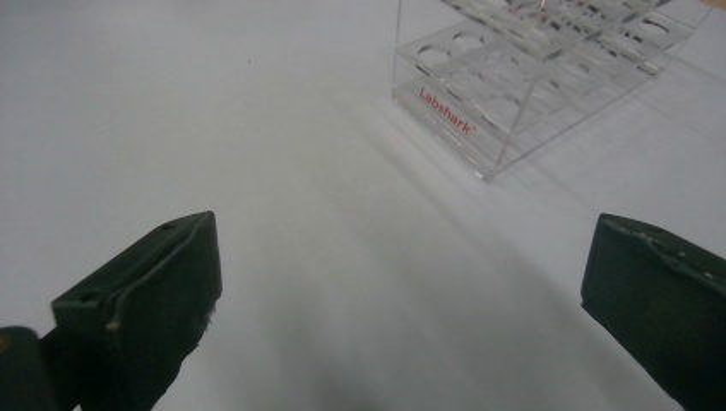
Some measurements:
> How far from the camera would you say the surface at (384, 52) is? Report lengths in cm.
Approximately 24.8 cm.
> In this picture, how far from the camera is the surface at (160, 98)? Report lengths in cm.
Approximately 22.0 cm.
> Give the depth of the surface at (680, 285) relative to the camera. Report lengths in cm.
Approximately 6.6 cm.
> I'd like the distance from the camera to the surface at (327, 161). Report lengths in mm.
Approximately 192 mm.
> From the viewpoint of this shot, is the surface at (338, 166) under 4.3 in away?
No.
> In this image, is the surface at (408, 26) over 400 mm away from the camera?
No.
